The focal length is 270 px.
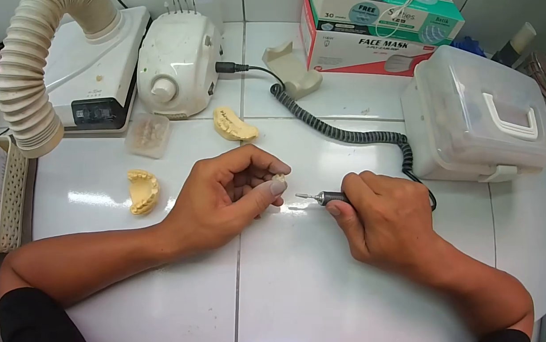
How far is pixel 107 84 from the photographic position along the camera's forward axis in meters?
0.294

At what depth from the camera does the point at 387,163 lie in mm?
356

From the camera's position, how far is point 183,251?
10.07 inches

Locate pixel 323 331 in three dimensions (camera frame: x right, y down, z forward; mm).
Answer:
(65, 192, 283)

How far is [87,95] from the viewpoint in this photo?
289 millimetres

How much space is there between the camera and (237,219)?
0.836ft

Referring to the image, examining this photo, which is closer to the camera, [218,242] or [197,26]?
[218,242]

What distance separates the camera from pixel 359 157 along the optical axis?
14.02 inches

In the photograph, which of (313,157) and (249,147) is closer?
(249,147)

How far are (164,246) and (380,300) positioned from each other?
0.842 ft

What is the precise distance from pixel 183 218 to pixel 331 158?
0.201 meters

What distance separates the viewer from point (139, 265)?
257 millimetres

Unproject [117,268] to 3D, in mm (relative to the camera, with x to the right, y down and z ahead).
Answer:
(-163, 108, 246)

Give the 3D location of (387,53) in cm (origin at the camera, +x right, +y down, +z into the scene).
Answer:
(16.9, -16.4, 34.2)

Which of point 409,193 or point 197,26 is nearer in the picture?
point 409,193

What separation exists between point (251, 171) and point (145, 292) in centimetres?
19.8

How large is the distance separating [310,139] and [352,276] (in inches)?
7.13

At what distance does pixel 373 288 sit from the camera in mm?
293

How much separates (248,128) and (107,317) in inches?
12.12

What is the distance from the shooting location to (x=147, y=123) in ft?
1.099

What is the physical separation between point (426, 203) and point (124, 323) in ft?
1.261
